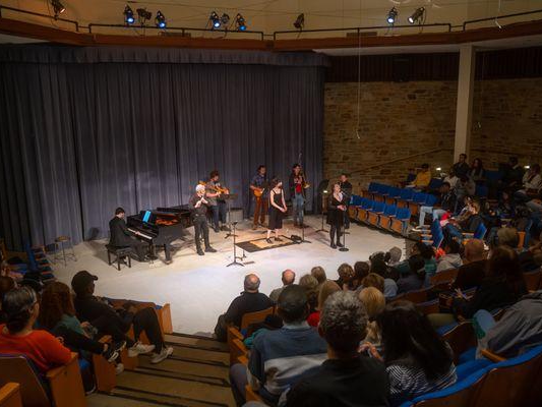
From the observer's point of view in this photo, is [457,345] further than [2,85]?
No

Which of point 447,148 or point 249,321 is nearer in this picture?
point 249,321

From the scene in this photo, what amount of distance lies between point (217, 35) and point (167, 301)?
7.11 m

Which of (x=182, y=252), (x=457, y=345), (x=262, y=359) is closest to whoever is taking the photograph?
(x=262, y=359)

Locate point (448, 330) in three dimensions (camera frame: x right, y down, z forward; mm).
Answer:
(1322, 940, 3865)

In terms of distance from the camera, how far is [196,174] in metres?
12.5

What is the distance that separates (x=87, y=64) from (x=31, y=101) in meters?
1.46

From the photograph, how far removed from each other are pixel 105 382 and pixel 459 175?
951 centimetres

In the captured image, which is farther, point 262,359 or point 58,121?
point 58,121

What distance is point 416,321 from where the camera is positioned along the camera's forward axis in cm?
267

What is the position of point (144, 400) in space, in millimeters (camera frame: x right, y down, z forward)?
(-1030, 1608, 4229)

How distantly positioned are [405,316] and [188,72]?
10.4m

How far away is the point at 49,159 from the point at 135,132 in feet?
6.48

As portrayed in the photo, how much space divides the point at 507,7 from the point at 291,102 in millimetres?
5368

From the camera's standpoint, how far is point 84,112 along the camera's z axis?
10895 millimetres

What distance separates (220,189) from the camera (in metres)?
11.5

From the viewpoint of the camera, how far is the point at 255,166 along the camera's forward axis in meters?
13.4

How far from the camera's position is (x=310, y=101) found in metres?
13.5

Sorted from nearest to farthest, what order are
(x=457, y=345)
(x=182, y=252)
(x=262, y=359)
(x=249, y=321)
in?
(x=262, y=359)
(x=457, y=345)
(x=249, y=321)
(x=182, y=252)

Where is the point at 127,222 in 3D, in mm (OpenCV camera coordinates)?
(-2881, 378, 10397)

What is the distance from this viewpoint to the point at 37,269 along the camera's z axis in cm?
826

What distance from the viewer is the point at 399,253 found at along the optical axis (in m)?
7.02

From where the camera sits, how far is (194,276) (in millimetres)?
9082
